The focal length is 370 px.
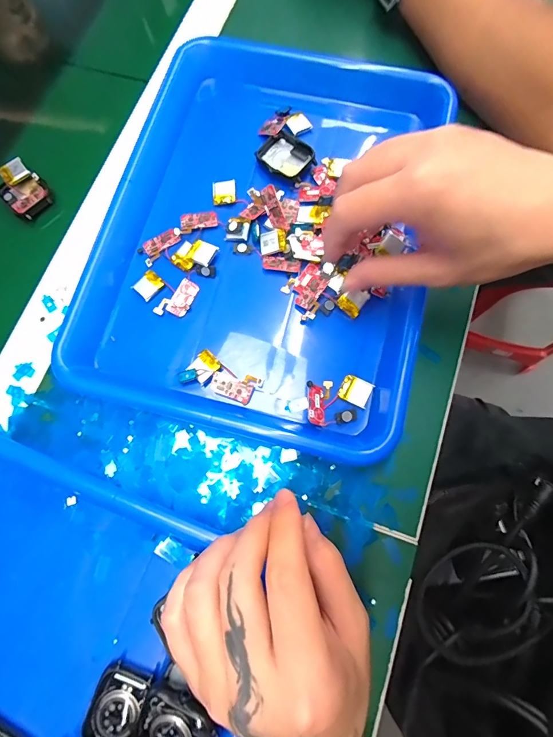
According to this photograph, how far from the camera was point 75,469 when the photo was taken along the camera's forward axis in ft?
0.863

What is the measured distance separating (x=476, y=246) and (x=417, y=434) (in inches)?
5.57

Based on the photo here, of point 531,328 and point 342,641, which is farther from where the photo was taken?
point 531,328

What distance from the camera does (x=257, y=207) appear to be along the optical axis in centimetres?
30.3

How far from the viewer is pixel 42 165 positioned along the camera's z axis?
0.753 m

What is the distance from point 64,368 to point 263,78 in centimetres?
31.5

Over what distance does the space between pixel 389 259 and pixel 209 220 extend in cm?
16.1

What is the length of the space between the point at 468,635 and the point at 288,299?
0.976 feet

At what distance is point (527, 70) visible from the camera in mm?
281

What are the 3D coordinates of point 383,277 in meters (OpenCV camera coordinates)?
(0.065, -0.056, 0.227)

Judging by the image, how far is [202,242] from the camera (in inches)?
11.72

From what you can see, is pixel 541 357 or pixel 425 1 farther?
pixel 541 357

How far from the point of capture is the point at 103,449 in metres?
0.269

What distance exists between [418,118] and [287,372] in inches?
10.35

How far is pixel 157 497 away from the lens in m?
0.257

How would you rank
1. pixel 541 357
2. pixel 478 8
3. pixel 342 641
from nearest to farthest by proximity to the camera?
pixel 342 641 → pixel 478 8 → pixel 541 357

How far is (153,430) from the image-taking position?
273mm

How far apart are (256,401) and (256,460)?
0.139ft

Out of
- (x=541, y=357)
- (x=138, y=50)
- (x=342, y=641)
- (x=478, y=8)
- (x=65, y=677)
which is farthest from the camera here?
(x=138, y=50)

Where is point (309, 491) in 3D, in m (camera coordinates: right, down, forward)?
(0.023, 0.087, 0.263)

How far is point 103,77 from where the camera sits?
3.490 ft

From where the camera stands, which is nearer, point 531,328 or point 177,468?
point 177,468

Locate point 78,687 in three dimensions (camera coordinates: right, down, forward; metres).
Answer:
(-0.126, 0.203, 0.236)
